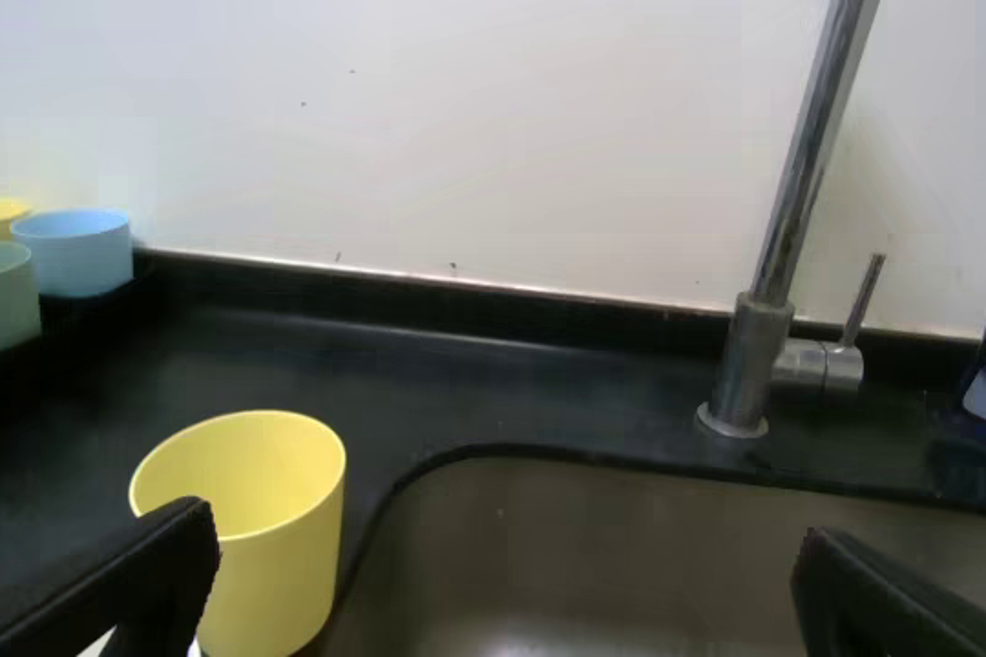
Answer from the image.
Prompt: Sweeping the gripper from the image's right edge toward its left edge, which object does it meet first, the faucet or the yellow cup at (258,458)?
A. the faucet
B. the yellow cup
Response: A.

Prompt: If the gripper were directly over the yellow cup but should be over the faucet, which way should it shift to correct the error, right or left?
A. right
B. left
Response: A.

Prompt: Cutting away the image from the bottom up, is the faucet gone before the yellow cup?
A. yes
B. no
Response: B.

